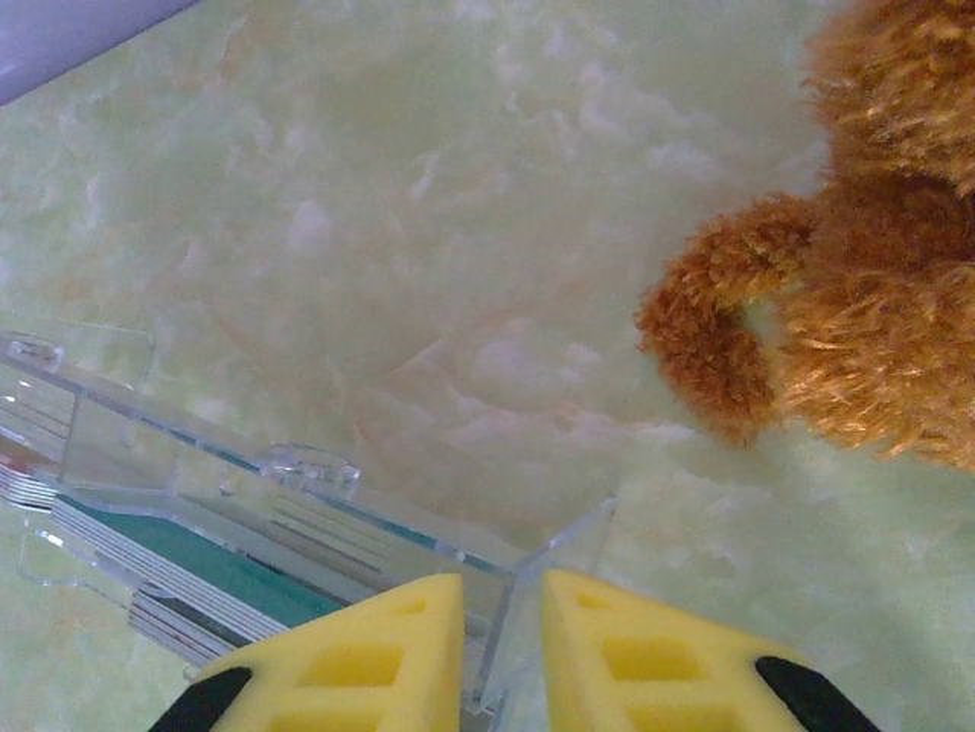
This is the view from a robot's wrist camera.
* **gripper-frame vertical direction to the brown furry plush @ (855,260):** Up
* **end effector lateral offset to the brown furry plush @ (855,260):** 2.3 inches right
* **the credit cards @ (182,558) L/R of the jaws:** Left
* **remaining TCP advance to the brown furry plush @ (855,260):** 1.0 inches
